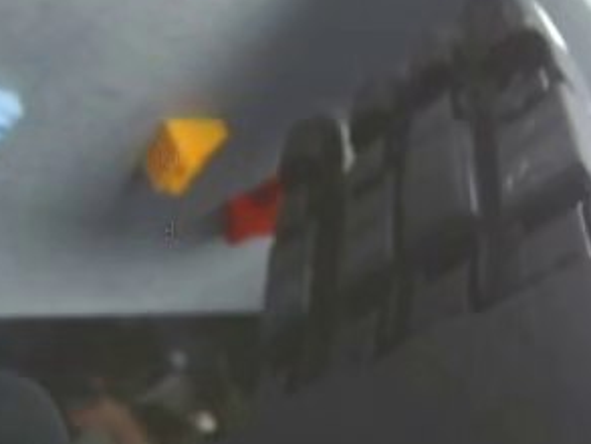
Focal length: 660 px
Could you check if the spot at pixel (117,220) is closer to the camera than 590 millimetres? yes
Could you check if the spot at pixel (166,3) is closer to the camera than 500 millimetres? yes
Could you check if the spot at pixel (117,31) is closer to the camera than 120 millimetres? no
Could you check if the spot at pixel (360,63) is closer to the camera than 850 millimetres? yes
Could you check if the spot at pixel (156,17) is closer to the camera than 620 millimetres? yes
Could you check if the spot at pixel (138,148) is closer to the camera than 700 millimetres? yes
